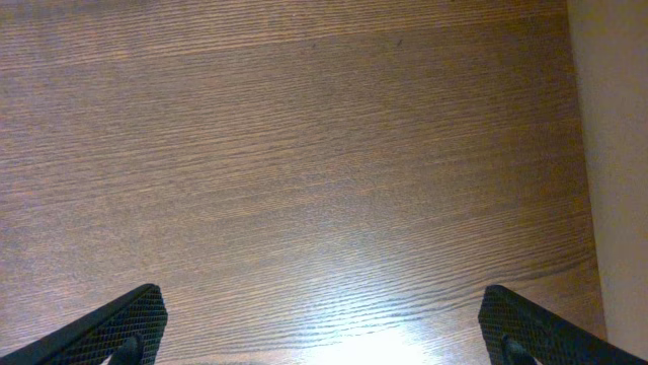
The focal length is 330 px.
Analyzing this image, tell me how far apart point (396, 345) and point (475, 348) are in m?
0.086

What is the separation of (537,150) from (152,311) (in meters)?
0.371

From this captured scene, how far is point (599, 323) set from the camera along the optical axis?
0.357 meters

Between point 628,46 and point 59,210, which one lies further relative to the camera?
point 628,46

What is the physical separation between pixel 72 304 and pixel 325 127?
25.0 cm

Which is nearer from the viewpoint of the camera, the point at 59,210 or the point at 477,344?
the point at 59,210

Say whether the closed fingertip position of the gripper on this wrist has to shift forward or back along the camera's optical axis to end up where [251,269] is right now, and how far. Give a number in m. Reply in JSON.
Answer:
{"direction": "forward", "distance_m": 0.188}

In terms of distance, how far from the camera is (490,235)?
32.7 cm

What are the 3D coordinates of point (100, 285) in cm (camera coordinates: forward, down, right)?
(26.0, 8.3, -17.6)

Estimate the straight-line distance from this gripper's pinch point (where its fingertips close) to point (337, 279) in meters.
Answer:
0.211

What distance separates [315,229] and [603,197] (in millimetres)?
305

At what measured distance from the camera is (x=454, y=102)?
31.6cm

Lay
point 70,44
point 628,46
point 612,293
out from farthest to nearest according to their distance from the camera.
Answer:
1. point 612,293
2. point 628,46
3. point 70,44

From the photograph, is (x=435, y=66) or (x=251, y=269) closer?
(x=251, y=269)

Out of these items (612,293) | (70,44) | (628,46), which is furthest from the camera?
(612,293)

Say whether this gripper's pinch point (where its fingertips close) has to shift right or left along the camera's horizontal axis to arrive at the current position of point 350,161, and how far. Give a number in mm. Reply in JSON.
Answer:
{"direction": "right", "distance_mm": 27}

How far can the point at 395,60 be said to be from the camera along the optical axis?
30.3cm

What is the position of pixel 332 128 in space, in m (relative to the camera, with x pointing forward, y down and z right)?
(0.294, -0.047, 0.010)

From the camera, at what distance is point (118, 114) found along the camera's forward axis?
0.260 metres

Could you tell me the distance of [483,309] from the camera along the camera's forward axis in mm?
94

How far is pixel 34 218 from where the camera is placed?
0.823 ft

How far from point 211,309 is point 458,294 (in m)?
0.233

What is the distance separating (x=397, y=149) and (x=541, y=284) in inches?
8.40

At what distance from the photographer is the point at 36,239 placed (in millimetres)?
251

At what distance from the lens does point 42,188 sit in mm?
251

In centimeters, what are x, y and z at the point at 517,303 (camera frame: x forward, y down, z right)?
(7.9, 3.0, 4.8)

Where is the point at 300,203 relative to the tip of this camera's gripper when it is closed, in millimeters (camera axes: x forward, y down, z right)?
(195, -15, -18)
